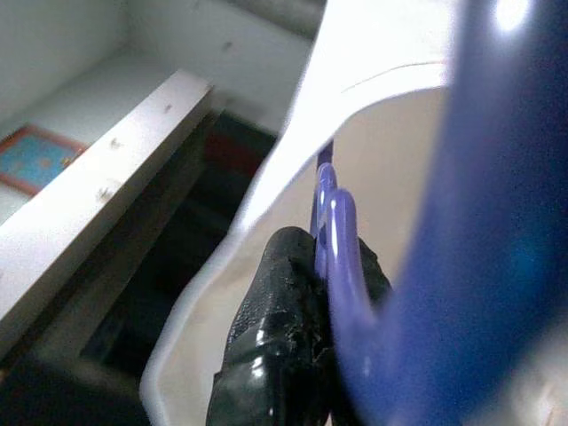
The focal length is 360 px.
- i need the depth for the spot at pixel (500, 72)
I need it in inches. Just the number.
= 3.8
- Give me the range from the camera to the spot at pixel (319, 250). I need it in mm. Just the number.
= 83
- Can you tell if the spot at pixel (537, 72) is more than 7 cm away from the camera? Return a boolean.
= true
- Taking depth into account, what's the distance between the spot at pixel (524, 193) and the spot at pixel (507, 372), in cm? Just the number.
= 4.4
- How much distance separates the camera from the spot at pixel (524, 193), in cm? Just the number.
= 8.6
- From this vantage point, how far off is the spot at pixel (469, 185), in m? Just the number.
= 0.098
